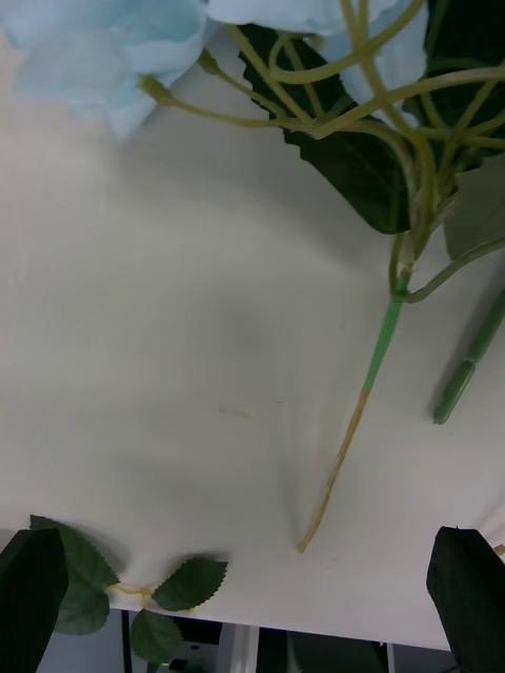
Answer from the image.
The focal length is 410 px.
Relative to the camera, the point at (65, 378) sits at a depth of 165 millimetres.
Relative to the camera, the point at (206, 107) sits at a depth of 123 millimetres.
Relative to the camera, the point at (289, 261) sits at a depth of 146 millimetres.
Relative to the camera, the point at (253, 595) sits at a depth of 236 millimetres.
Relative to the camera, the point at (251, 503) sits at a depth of 201 millimetres.
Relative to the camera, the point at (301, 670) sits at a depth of 408 millimetres.
